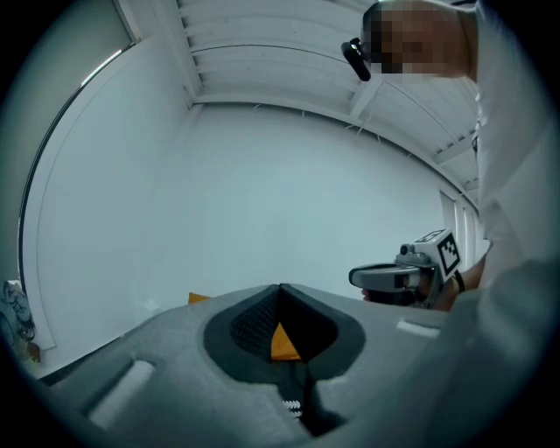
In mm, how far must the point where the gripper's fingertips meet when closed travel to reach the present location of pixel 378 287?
136

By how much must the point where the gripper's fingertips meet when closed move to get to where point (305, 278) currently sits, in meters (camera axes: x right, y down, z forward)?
(0.202, 0.442, 0.971)

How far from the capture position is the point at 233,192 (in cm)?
113.8

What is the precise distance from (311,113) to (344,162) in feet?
2.658

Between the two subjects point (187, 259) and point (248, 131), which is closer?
point (187, 259)

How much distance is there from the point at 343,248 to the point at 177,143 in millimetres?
2065

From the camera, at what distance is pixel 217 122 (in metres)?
1.252

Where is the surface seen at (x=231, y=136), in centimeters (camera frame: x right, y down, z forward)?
(-54.5, -93.2, 123.7)

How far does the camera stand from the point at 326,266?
1119 mm

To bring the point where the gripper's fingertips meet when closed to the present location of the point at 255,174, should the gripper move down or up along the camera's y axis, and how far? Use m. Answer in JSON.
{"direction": "up", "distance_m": 0.497}

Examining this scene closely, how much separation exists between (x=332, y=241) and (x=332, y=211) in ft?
0.953

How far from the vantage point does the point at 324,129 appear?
54.03 inches

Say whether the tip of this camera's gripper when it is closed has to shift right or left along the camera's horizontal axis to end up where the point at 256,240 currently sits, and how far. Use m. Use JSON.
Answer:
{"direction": "left", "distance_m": 0.217}

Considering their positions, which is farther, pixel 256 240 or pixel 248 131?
pixel 248 131

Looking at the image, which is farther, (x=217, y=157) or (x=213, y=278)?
(x=217, y=157)

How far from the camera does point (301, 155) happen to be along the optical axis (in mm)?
1274

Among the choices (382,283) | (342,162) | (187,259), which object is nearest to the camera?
(382,283)

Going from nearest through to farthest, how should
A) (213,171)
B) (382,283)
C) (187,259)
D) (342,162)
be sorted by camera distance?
(382,283), (187,259), (213,171), (342,162)

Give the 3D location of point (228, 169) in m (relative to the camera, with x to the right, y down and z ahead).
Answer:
(-0.507, -0.504, 1.171)

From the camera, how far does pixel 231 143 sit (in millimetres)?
1222

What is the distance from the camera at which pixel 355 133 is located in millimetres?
1427

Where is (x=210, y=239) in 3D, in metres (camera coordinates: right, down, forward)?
(-0.609, 0.152, 1.045)

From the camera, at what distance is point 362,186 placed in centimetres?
129.2

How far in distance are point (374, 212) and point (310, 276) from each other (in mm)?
963

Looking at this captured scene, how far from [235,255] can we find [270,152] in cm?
103.6

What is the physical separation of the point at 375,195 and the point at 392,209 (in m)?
0.292

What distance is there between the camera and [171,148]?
108.7 centimetres
